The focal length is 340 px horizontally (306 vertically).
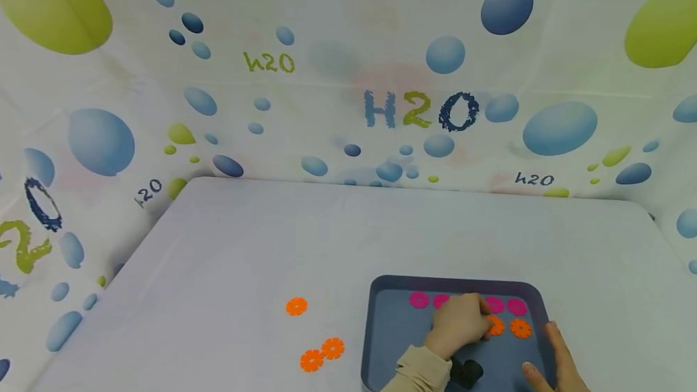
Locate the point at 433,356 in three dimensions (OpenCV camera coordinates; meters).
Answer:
(0.098, 0.206, 0.375)

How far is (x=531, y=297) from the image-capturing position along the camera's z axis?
1.644ft

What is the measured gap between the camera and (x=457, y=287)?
55.1cm

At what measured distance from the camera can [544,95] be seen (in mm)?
517

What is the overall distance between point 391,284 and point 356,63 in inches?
15.50

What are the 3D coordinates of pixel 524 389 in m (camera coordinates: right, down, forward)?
(0.239, 0.294, 0.426)

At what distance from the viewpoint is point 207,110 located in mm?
652

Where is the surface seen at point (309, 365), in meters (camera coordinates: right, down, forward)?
(-0.053, 0.263, 0.478)

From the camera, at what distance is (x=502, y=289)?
20.83 inches

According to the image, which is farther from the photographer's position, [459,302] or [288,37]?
[288,37]

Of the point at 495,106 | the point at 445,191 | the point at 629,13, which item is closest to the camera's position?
the point at 629,13

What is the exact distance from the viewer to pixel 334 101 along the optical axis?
0.60 metres

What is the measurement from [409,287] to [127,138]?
0.57 metres

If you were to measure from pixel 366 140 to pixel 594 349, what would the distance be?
60.7 centimetres

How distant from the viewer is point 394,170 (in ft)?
2.33

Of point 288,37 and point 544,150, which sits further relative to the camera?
point 544,150

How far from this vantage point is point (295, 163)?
0.73m

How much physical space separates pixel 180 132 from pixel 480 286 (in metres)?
0.66

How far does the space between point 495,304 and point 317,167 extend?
17.97 inches

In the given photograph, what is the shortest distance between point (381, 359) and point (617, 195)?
2.088ft

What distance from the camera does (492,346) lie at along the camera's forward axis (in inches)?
18.49

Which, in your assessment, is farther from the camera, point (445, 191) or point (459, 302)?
point (445, 191)

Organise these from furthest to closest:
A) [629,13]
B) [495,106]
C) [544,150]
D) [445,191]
[445,191]
[544,150]
[495,106]
[629,13]
